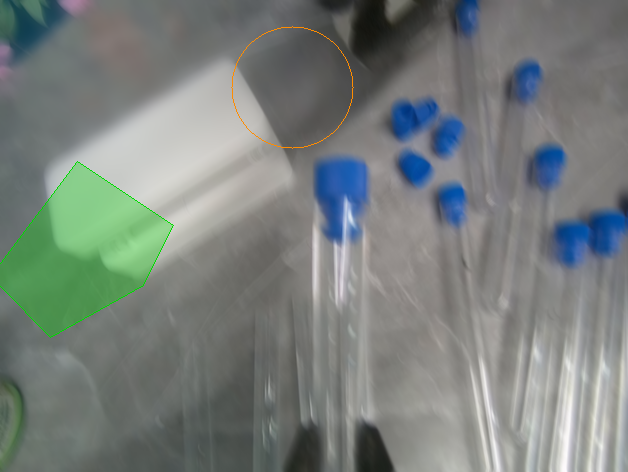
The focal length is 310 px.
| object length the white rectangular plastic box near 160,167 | 13.9 cm |
